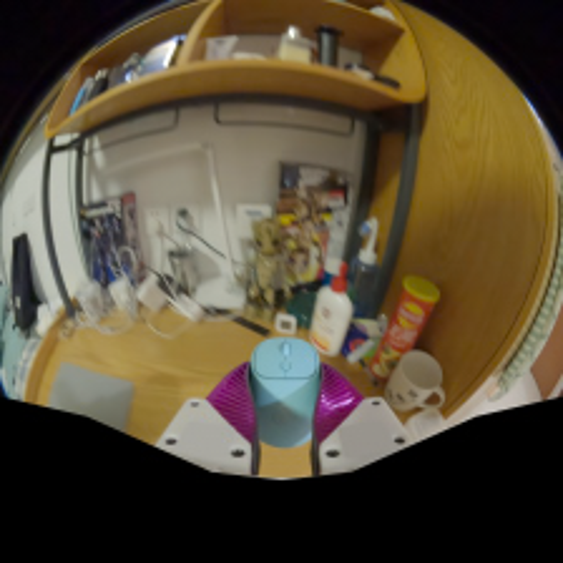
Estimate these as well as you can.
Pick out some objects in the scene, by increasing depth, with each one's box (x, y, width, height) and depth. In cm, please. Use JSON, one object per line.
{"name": "red chip canister", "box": [369, 276, 71, 106], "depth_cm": 29.0}
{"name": "white mug", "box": [385, 349, 60, 63], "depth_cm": 34.3}
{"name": "white bottle with red cap", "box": [309, 261, 45, 96], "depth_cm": 39.3}
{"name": "white power adapter", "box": [136, 274, 32, 38], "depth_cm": 48.6}
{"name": "clear spray bottle", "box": [349, 219, 31, 100], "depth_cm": 48.6}
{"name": "white power adapter", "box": [108, 276, 28, 41], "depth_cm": 48.9}
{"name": "white power adapter", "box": [168, 294, 38, 28], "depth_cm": 49.9}
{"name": "gold figurine", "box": [246, 219, 46, 100], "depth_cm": 52.6}
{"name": "white desk lamp", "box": [194, 143, 52, 166], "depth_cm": 58.9}

